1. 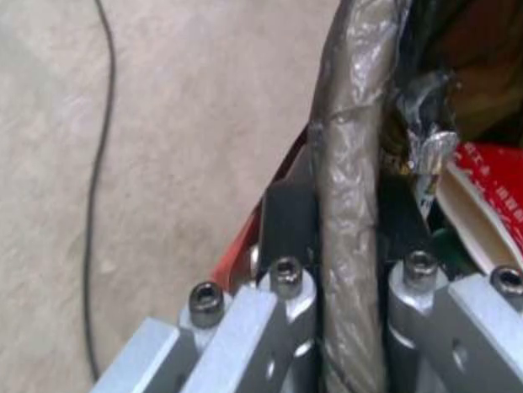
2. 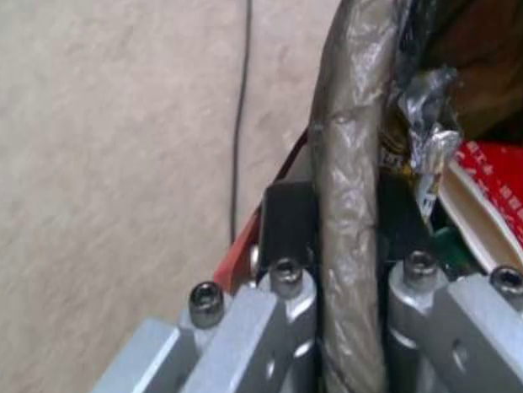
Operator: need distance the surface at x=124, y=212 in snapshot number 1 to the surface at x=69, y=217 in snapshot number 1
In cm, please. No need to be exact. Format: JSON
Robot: {"value_cm": 6}
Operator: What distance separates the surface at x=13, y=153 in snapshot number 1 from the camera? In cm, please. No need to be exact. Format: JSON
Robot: {"value_cm": 52}
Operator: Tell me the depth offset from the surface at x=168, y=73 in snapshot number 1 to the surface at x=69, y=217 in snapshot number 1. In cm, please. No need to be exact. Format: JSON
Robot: {"value_cm": -8}
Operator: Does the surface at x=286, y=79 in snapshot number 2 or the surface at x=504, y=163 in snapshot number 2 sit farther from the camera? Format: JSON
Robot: {"value": "surface at x=286, y=79 in snapshot number 2"}
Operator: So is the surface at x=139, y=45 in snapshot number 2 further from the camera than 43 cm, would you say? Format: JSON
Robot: {"value": true}
